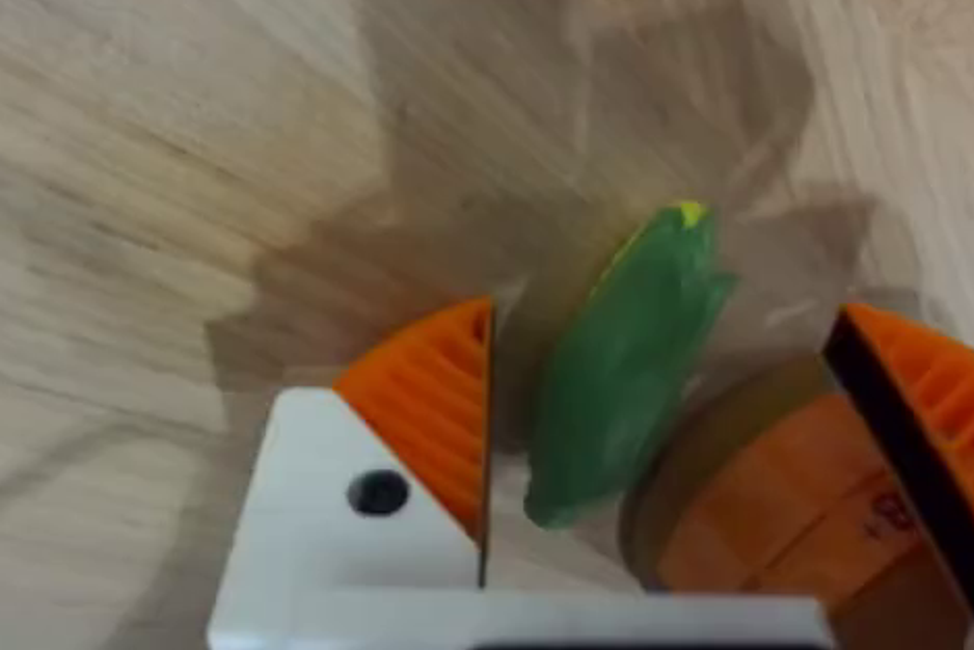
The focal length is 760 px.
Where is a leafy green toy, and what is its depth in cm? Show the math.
Position in the image: (628, 349)
Opposite edges: (544, 527), (697, 204)
Size in the image = √((697 - 544)² + (527 - 204)²) = 357 px
Physical size ≈ 10.0 cm
Depth = focal length × physical size / size in the image = 760 × 10.0 / 357 = 21.3 cm
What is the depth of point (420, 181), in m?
0.167
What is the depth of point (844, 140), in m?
0.204
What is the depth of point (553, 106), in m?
0.169
